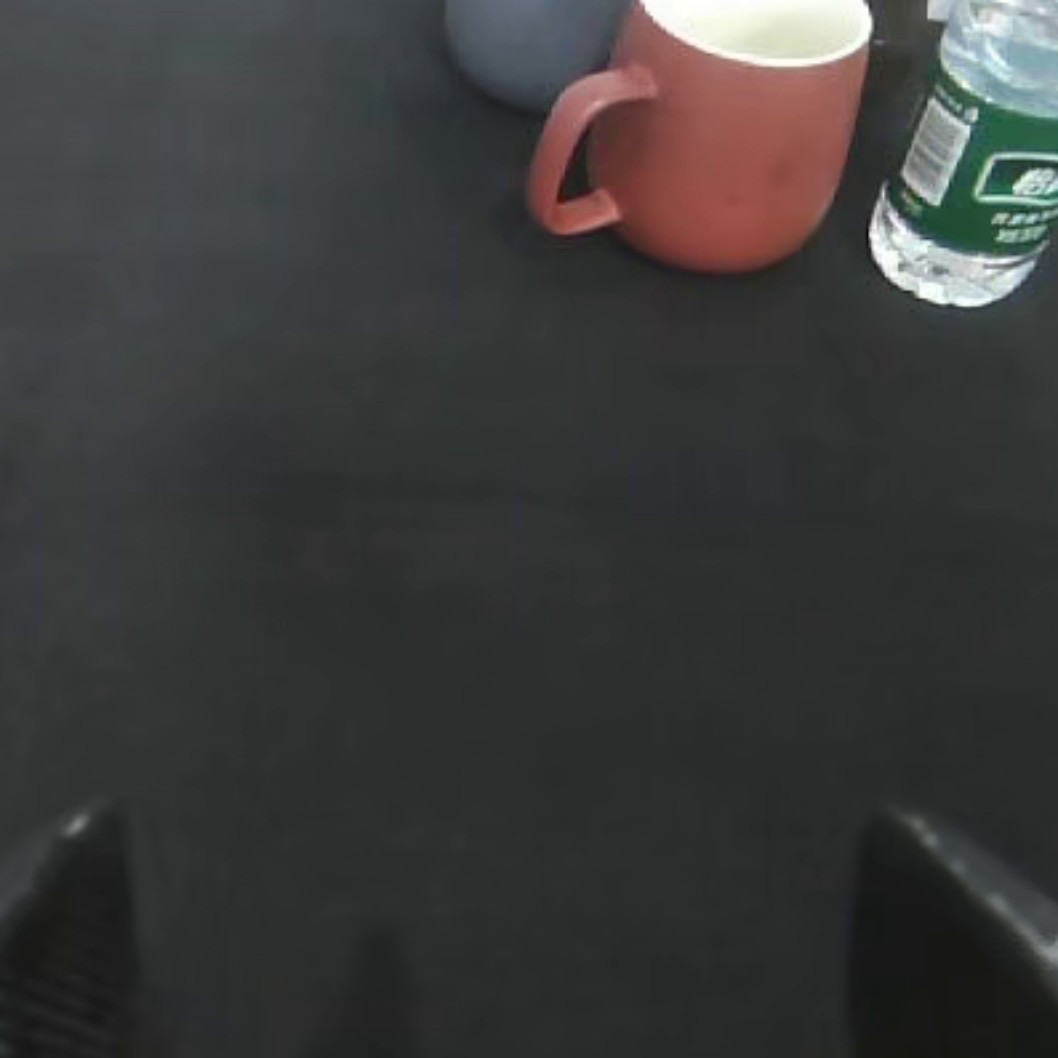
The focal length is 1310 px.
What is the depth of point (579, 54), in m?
0.505
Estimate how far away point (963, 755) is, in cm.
34.0
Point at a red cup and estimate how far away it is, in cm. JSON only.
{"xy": [728, 97], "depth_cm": 41.1}
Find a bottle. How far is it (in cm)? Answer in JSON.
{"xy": [1048, 30], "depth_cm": 39.5}
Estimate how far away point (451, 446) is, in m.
0.398
